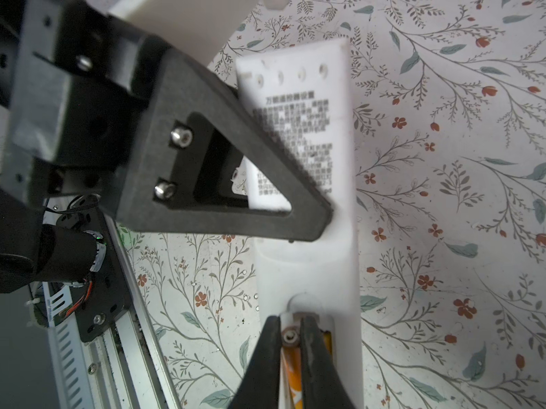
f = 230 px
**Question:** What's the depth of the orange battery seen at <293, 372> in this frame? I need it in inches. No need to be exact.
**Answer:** 4 in

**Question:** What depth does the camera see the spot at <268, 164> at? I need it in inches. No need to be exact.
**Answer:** 3 in

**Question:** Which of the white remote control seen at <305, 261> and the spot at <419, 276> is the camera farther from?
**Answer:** The spot at <419, 276>

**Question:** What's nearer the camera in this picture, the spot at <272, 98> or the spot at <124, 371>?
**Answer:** The spot at <272, 98>

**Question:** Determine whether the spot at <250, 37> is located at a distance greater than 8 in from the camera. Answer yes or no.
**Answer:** Yes

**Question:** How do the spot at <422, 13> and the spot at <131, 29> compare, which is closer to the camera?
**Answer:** The spot at <131, 29>

